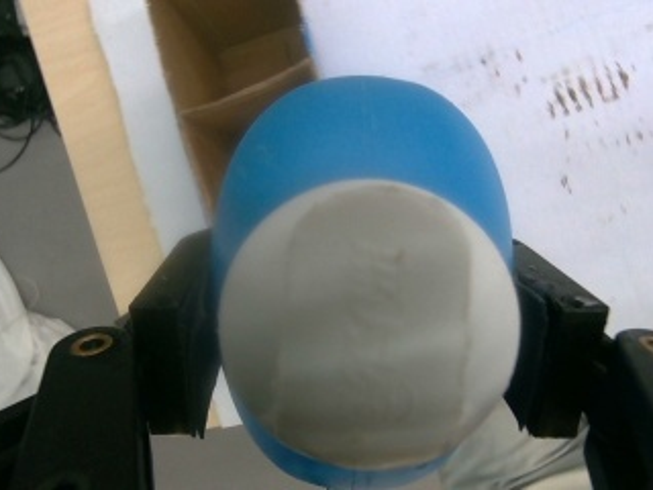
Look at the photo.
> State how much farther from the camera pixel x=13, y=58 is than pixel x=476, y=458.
566 millimeters
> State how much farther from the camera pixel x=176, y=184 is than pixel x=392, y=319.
409 millimeters
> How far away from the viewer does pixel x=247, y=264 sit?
66 millimeters
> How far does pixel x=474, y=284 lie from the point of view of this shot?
66 millimeters
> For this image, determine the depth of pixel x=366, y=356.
66 millimeters
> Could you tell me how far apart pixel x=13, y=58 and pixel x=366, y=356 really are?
1489 millimeters
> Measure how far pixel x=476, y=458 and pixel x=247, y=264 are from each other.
632 millimeters
